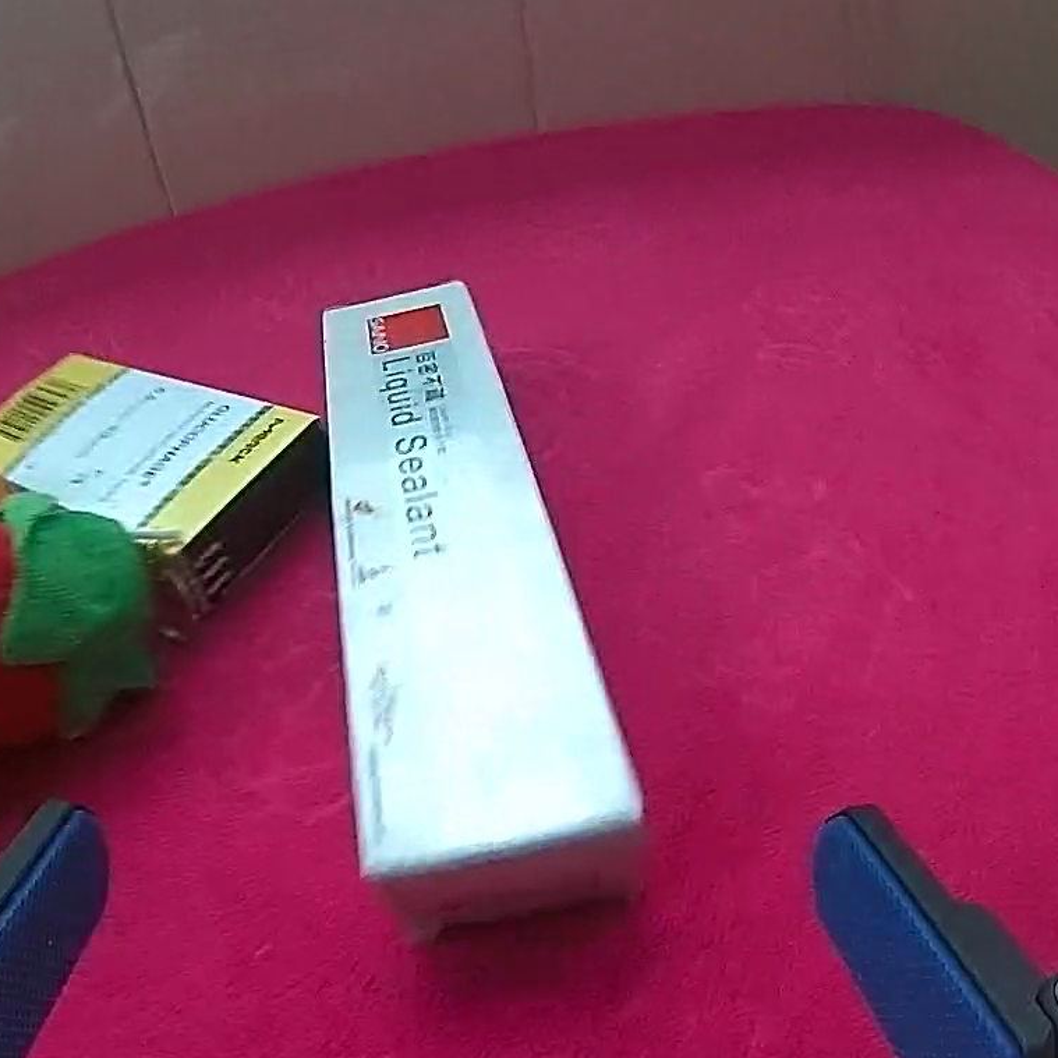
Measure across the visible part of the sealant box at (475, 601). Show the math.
Physical size ≈ 4.4 cm
Edges: (341, 629), (569, 582)
Size in pixels = √((569 − 341)² + (629 − 582)²) = 233 px
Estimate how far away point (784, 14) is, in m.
0.370
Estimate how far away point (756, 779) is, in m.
0.156
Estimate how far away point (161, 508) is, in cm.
20.3
